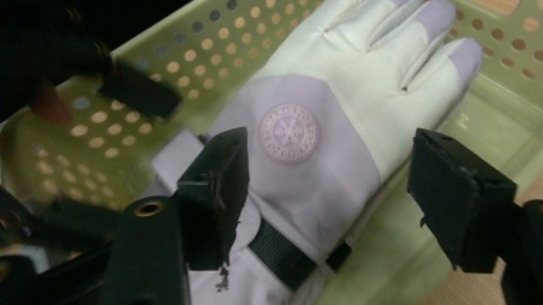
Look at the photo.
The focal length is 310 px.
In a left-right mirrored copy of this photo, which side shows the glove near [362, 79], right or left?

left

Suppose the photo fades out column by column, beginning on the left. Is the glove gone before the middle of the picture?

no

